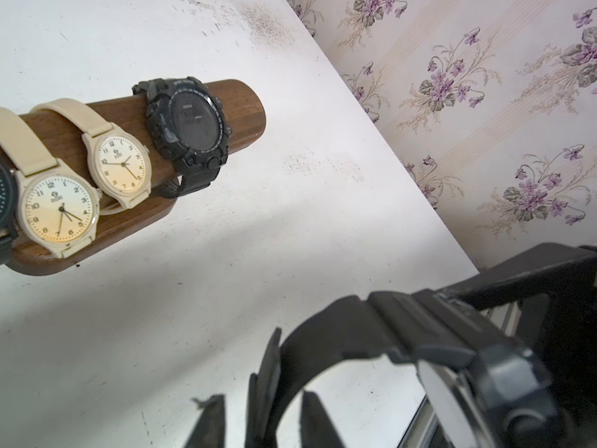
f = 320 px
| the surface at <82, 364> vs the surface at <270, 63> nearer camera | The surface at <82, 364>. |
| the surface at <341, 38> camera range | 70.7 cm. |
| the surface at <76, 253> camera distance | 14.4 cm. |
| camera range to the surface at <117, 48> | 31.3 cm. |
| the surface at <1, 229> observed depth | 11.3 cm. |
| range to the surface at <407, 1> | 62.1 cm. |
